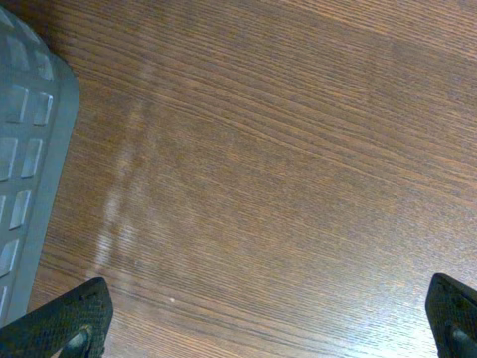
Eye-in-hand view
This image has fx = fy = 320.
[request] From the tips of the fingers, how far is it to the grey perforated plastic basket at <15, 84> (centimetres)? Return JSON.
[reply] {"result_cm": 19.2}
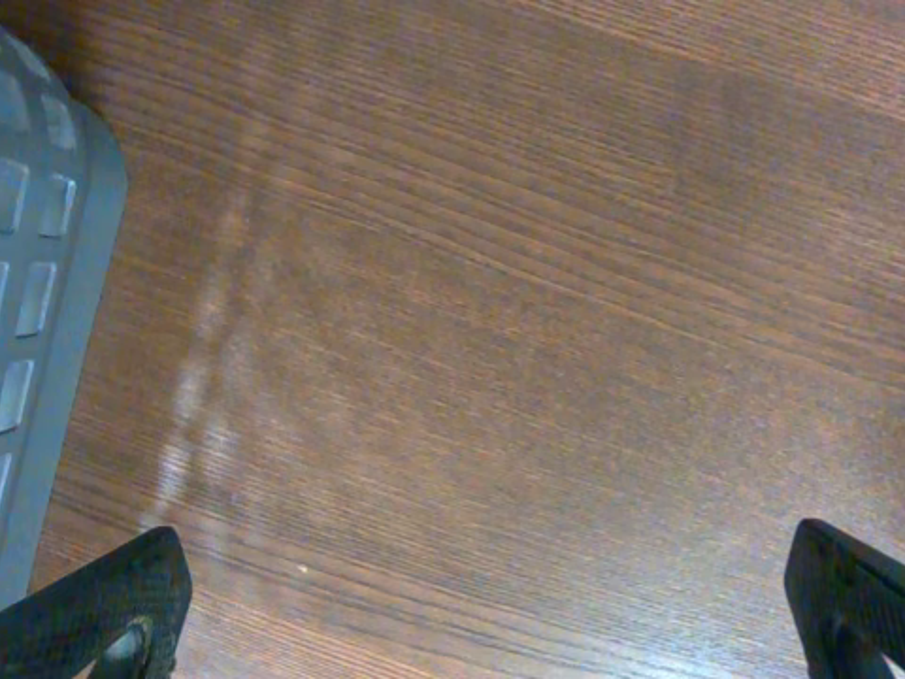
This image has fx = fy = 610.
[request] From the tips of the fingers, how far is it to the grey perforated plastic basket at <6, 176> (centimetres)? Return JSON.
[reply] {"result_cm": 19.1}
